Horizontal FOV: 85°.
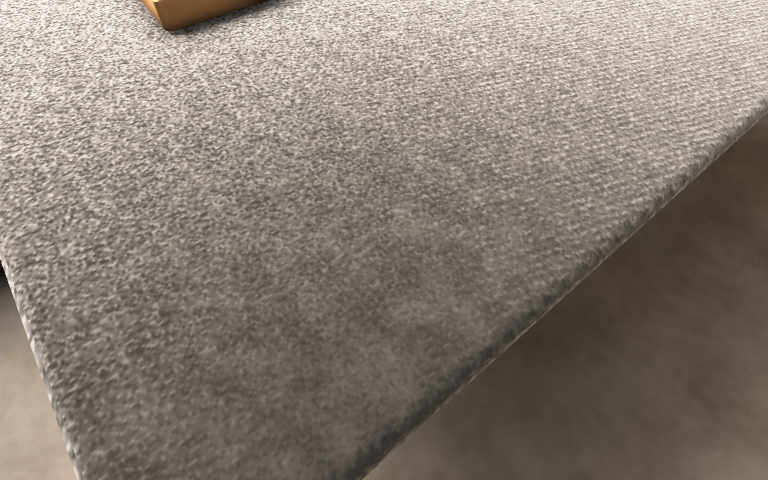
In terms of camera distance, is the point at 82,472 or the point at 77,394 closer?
the point at 82,472

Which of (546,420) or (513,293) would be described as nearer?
(513,293)

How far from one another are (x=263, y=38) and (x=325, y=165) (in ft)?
0.963

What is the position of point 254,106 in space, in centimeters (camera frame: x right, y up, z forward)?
(-17.4, 17.9, 55.9)

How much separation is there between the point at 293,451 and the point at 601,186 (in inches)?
16.90

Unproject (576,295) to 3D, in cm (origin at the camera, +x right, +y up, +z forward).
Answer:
(55.9, -16.1, 120.9)

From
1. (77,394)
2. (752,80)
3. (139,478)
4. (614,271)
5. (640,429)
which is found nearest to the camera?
(139,478)

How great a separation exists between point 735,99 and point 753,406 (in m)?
0.883

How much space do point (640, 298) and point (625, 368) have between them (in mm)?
230

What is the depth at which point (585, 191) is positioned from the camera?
0.483m

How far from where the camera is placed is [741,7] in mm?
720

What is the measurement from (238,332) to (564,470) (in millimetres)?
913

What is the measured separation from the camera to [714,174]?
1.482 m

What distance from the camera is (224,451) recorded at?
1.077 ft

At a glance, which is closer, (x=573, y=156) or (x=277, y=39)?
(x=573, y=156)

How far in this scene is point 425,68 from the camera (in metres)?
0.611

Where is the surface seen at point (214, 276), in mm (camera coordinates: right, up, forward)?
(-169, -36, 415)

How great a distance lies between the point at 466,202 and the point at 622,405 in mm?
886

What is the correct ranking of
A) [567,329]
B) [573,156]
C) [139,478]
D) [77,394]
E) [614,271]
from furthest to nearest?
[614,271] → [567,329] → [573,156] → [77,394] → [139,478]

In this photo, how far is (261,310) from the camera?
0.395 metres

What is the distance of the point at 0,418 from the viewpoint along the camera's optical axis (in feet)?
3.298

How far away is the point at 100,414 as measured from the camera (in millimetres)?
342

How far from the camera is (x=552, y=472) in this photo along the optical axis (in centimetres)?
95.7
